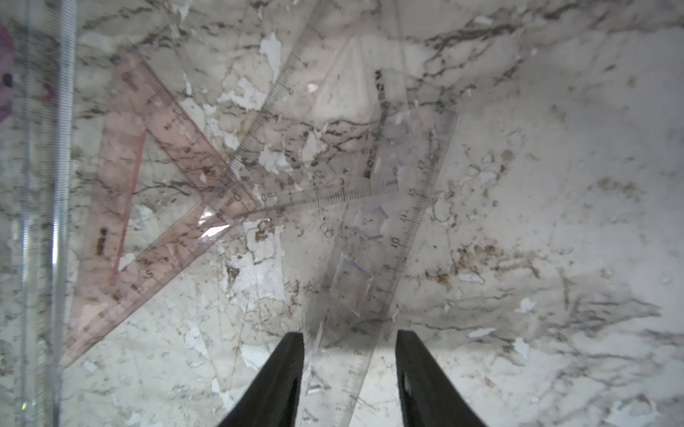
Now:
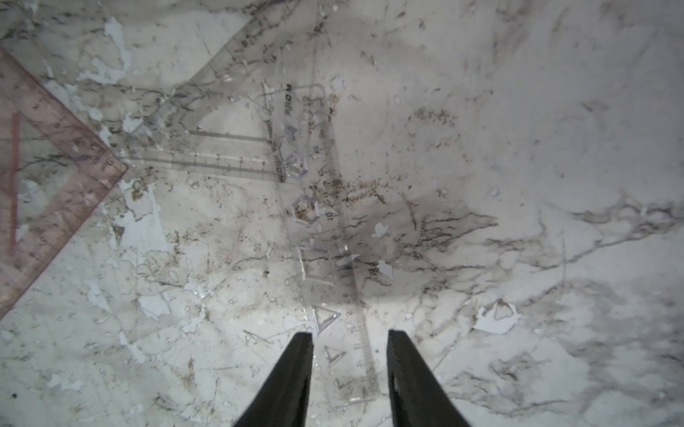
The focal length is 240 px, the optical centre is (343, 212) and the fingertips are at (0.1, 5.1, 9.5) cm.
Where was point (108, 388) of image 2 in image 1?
out of view
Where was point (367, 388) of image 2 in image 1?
out of view
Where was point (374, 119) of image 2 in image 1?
[549, 183]
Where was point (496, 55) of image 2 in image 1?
out of view
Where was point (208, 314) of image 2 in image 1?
[314, 373]
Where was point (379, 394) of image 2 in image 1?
out of view
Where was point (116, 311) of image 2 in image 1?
[213, 356]
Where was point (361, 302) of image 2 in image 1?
[486, 380]
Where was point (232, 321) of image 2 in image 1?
[339, 384]
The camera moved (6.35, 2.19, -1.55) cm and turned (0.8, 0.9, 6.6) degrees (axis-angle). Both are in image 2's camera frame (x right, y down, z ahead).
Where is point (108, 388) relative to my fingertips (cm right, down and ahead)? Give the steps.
Match in image 1: out of view, so can't triangulate
Depth ≈ 13.0 cm
Right of the camera ≈ -12.8 cm
Down from the camera ≈ 9.0 cm
From the fingertips = (right, down, depth) − fingertips = (-12.8, 9.0, 13.0) − (0.1, 5.1, 9.5) = (-12.9, 3.9, 3.5) cm
Would closing now pinch that exact spot? no
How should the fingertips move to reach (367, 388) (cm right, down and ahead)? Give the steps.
Match in image 1: out of view, so can't triangulate
Depth ≈ 13.7 cm
Right of the camera ≈ 1.3 cm
Down from the camera ≈ 9.4 cm
From the fingertips = (right, down, depth) − fingertips = (1.3, 9.4, 13.7) − (0.1, 5.1, 9.5) = (1.2, 4.3, 4.2) cm
Would closing now pinch that exact spot? no
